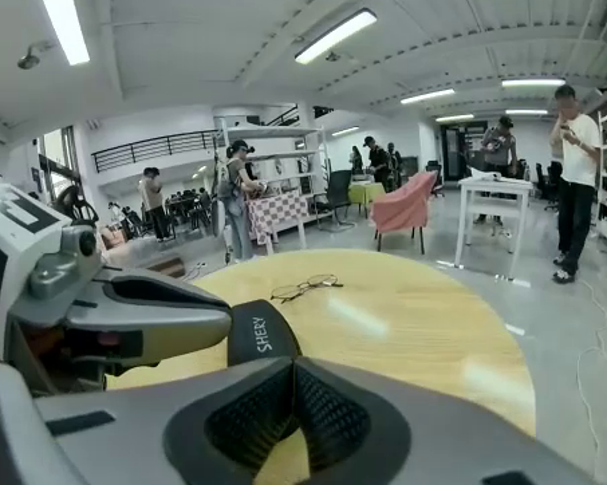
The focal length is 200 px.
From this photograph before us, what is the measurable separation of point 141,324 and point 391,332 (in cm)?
25.4

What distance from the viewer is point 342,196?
3.334m

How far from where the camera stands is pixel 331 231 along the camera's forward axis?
3481mm

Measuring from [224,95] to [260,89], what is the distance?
72.4 centimetres

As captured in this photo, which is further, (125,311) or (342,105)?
(342,105)

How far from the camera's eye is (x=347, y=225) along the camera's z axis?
12.131 ft

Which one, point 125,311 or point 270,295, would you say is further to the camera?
point 270,295

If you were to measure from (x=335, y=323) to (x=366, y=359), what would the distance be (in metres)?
0.073

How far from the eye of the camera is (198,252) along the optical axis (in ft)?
11.468

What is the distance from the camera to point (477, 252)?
74.75 inches

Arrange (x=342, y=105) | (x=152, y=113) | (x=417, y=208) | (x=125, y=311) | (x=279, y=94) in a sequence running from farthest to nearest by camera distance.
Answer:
(x=152, y=113)
(x=342, y=105)
(x=279, y=94)
(x=417, y=208)
(x=125, y=311)

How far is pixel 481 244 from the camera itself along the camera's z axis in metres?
2.069

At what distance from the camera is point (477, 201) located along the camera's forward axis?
1571mm

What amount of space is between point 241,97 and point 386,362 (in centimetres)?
443.2

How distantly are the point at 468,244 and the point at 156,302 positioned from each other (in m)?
2.912

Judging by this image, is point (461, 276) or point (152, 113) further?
point (152, 113)

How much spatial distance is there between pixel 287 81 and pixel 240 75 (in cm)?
94.7

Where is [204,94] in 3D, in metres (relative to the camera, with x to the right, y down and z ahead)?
(-1.693, -2.628, 2.939)

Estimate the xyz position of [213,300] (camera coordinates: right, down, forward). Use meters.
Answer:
(-0.069, 0.044, 0.144)

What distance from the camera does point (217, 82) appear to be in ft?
9.567

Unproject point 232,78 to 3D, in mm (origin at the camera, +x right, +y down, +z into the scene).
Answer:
(-1185, -2857, 2903)

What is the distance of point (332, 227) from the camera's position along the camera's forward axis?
3731 mm

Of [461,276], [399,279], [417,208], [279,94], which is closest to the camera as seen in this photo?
[399,279]
